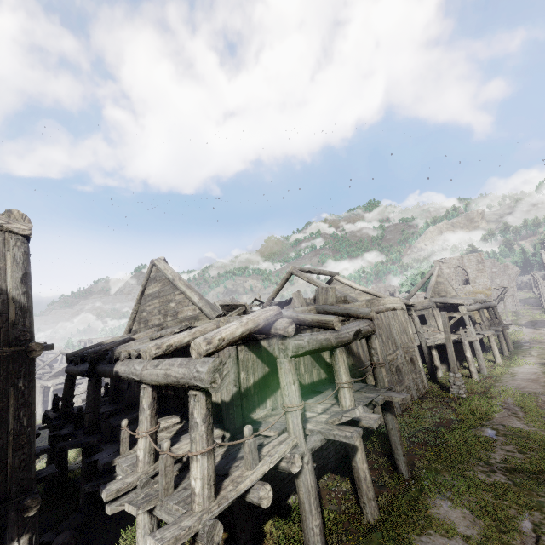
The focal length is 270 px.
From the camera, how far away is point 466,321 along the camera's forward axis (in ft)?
69.6

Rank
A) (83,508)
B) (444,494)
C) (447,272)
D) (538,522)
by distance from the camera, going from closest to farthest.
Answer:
(538,522), (444,494), (83,508), (447,272)

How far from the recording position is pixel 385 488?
8289 mm

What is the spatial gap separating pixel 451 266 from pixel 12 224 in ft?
151

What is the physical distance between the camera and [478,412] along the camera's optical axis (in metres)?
12.4

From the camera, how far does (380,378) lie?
9.35 metres

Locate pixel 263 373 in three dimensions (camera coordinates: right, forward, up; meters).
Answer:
(-0.28, 8.67, -3.21)

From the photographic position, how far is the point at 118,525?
7805 mm

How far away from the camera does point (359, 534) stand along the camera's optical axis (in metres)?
6.68

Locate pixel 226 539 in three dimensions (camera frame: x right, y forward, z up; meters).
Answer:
(-1.17, 7.00, -6.85)

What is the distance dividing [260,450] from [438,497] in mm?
5622

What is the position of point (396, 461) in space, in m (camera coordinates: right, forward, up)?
(4.01, 8.81, -6.13)

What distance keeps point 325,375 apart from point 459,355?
1925 centimetres

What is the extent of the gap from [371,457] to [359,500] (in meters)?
3.19

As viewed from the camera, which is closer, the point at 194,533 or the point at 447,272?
the point at 194,533

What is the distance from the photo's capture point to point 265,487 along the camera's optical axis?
15.9 feet

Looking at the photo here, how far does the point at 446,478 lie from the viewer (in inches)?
326

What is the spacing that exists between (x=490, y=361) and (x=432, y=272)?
8.87m

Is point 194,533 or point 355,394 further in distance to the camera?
point 355,394

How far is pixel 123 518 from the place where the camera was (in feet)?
26.7

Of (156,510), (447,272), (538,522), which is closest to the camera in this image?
(156,510)

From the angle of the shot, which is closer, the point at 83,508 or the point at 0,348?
the point at 0,348

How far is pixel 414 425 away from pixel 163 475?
1114cm
